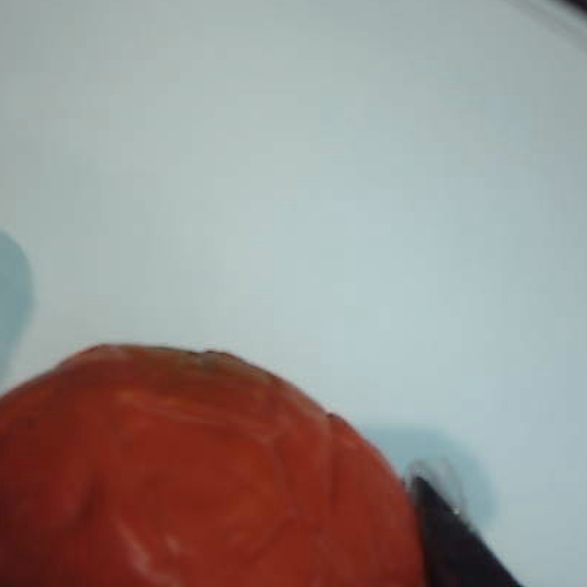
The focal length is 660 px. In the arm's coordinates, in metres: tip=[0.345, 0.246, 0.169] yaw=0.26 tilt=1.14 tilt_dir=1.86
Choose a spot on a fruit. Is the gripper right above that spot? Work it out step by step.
Fruit: at (141, 472)
Spot straight below the gripper: (173, 492)
Error right in the picture ~ 0.001 m
Error up in the picture ~ -0.005 m (measured parallel to the ground, though from here the point appears above the landing spot)
Picture right, in the arm's axes = (cos(yaw), sin(yaw)) = (cos(0.26), sin(0.26)) = (0.966, 0.257)
Picture up, in the arm's axes = (-sin(yaw), cos(yaw)) = (-0.257, 0.966)
Move = error right * picture right + error up * picture up = 0.001 * (0.966, 0.257) + (-0.005) * (-0.257, 0.966) = (0.002, -0.005) m
Target = tip + move = (0.345, 0.246) + (0.002, -0.005) = (0.347, 0.241) m
Length of the move = sqrt(0.002**2 + (-0.005)**2) = 0.005 m
Lined up (within 0.02 m)? 0.005 < 0.02, so yes
